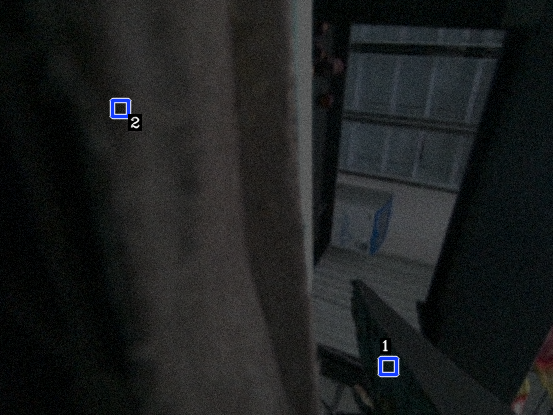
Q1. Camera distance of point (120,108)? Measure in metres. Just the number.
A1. 0.061

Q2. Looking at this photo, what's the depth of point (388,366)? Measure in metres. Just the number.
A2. 0.076

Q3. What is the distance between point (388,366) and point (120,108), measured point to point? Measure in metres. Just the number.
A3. 0.072

